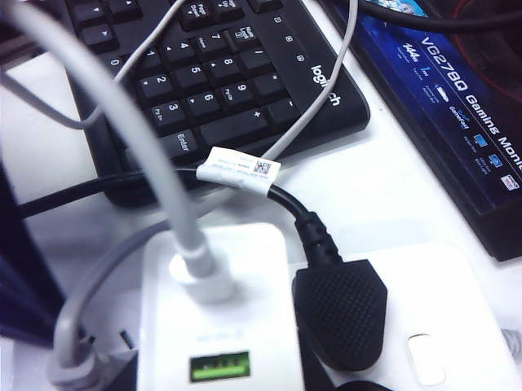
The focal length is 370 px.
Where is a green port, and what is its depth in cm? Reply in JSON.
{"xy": [209, 368], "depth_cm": 8.0}
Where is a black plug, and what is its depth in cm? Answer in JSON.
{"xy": [339, 296], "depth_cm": 12.9}
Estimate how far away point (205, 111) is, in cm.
19.3
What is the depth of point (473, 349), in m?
0.137
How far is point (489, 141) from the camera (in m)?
0.217
